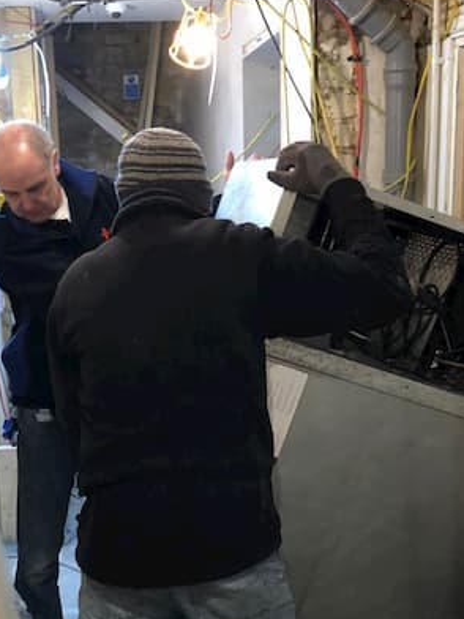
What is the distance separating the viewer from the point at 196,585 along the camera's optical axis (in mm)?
1551

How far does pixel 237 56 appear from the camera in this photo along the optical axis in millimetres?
4148

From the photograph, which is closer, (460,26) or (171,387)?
(171,387)

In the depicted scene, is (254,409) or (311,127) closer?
(254,409)

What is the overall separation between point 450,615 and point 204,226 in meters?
1.01

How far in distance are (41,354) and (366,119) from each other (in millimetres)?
1401

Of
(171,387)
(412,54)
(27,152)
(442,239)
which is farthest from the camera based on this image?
(412,54)

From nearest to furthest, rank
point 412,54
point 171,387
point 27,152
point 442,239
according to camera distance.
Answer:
point 171,387
point 442,239
point 27,152
point 412,54

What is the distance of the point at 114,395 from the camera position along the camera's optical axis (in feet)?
5.08

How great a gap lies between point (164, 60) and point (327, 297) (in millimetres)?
5155

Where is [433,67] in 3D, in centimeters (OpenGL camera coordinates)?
(63, 74, -278)

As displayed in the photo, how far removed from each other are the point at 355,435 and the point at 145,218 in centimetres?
62

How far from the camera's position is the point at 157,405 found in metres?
1.54

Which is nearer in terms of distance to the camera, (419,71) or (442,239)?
(442,239)

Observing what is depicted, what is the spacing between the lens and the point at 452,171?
2.62 m

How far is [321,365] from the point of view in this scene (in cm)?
171

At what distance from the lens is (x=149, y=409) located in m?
1.54

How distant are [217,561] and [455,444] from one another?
1.90 ft

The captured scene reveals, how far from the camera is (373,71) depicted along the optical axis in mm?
3023

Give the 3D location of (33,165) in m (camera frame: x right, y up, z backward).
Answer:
(-0.56, 0.40, -2.38)

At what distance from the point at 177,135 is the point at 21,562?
1.54 meters

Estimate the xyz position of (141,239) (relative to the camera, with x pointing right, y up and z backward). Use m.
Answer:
(-0.17, 0.13, -1.58)

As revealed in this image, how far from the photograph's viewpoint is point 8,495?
148 inches
